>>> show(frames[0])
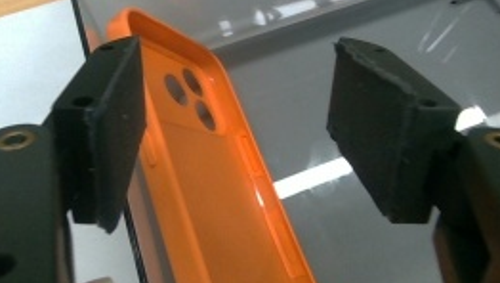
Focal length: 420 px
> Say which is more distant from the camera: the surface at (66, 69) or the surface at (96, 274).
The surface at (66, 69).
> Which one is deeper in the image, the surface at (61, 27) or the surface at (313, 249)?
The surface at (61, 27).
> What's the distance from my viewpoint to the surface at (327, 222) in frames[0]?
0.194 meters.
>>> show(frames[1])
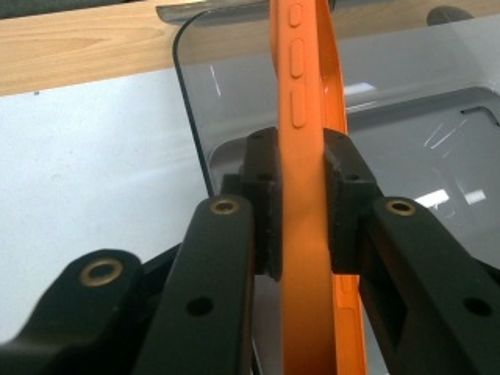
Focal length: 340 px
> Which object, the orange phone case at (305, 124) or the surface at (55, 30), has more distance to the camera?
The surface at (55, 30).
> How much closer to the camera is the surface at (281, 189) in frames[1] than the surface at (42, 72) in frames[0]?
0.132 meters.
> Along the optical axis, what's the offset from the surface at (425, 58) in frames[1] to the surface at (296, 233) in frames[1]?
-0.167 meters.
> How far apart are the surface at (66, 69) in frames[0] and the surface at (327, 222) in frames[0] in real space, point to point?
0.159 meters.
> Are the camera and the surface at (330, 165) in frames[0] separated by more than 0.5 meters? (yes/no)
No.
